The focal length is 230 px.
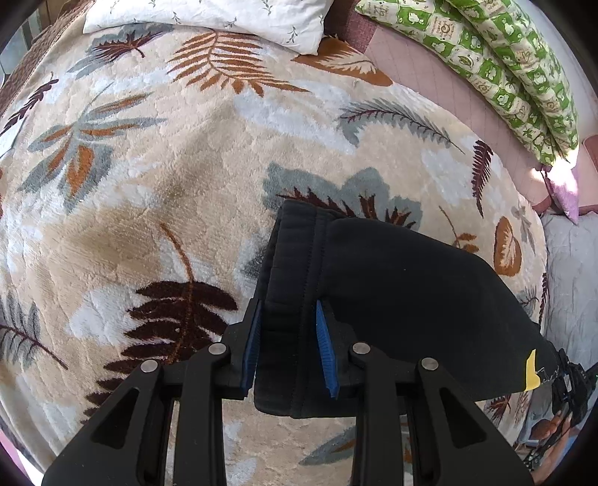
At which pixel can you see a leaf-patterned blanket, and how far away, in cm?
(168,194), 13.4 cm

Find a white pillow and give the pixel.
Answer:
[209, 14]

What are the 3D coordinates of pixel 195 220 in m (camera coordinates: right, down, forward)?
(-0.059, -0.016, 0.138)

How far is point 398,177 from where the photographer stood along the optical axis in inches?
8.00

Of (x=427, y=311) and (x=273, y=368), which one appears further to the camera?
(x=427, y=311)

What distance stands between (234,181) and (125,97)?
0.157m

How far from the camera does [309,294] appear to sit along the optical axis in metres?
0.120

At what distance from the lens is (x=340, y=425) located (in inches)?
5.01

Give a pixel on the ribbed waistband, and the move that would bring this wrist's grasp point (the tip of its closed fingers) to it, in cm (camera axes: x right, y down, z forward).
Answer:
(287, 261), offset (0.0, -2.6, -0.4)

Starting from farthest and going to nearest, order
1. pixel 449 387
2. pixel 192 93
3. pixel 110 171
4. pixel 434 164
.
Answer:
1. pixel 434 164
2. pixel 192 93
3. pixel 110 171
4. pixel 449 387

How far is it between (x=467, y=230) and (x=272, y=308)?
254mm

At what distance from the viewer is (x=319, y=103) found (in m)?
0.203

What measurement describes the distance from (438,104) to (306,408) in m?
0.479

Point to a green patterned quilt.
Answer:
[504,63]

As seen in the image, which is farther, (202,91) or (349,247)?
(202,91)

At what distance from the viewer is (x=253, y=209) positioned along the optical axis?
15.4 cm

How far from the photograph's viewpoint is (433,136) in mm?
254

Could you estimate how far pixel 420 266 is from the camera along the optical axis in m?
0.136

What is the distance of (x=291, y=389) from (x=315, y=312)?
4.4 cm

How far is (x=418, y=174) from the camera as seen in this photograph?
21.5 centimetres

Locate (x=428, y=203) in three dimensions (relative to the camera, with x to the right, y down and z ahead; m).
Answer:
(0.149, -0.043, 0.207)
